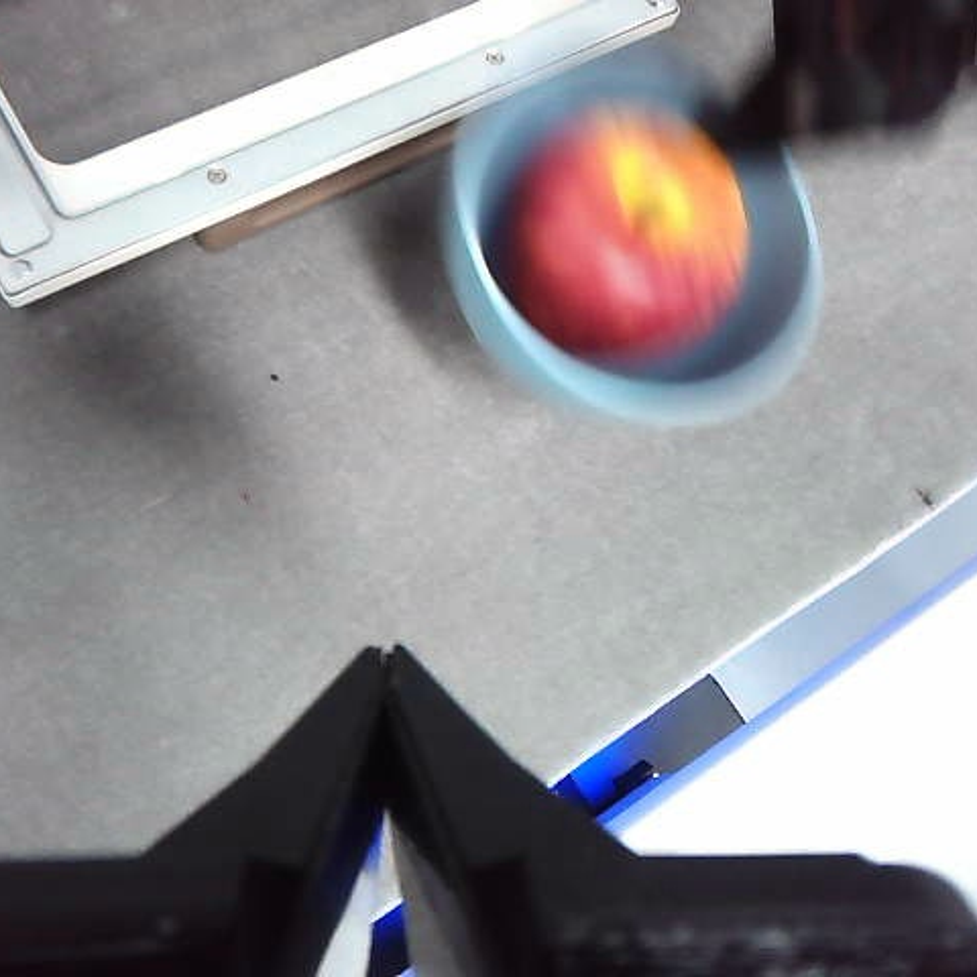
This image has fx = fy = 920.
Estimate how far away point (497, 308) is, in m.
0.305
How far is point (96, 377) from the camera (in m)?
0.351
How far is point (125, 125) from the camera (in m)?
0.381
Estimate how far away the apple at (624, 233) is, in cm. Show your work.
Actual size ≈ 8.4 cm
Endpoints: (505, 233), (748, 233)
Apparent size = 748 - 505 = 243 px
Distance = focal length × actual size / apparent size = 920 × 8.4 / 243 = 31.8 cm
